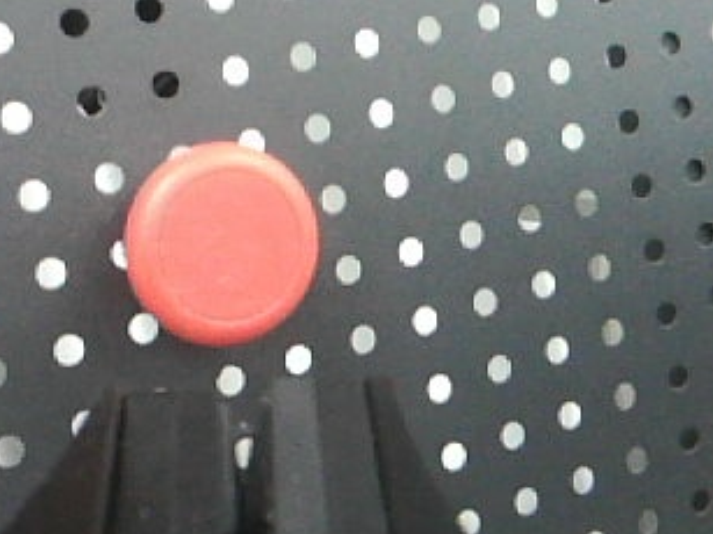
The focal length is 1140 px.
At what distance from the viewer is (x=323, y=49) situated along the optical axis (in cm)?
23.6

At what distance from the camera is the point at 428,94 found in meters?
0.247

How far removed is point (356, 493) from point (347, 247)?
147 millimetres

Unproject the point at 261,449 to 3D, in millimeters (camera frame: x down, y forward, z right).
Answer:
(16, 104, -9)

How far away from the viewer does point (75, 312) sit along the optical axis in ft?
0.714

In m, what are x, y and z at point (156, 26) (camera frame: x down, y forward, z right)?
(-0.047, 0.220, -0.039)

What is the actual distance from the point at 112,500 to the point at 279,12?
152 millimetres

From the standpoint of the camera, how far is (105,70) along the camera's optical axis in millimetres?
216

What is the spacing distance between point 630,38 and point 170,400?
0.190 metres

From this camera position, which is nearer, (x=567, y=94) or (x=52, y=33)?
(x=52, y=33)

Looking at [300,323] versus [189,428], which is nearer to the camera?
[189,428]

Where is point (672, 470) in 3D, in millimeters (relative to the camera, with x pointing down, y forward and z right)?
(47, 284, 73)

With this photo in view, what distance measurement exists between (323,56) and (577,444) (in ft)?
0.349

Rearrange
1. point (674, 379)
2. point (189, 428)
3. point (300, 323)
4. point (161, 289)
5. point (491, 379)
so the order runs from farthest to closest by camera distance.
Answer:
point (674, 379), point (491, 379), point (300, 323), point (161, 289), point (189, 428)

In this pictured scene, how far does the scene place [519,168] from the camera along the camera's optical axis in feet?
0.851

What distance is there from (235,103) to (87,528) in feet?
0.487

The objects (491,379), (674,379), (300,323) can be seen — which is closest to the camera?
(300,323)

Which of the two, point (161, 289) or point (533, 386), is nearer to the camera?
point (161, 289)

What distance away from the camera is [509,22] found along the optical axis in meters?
0.254

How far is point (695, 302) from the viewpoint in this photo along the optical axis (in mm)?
284

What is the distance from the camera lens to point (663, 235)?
0.913 feet

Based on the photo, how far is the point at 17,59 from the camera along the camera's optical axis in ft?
0.683
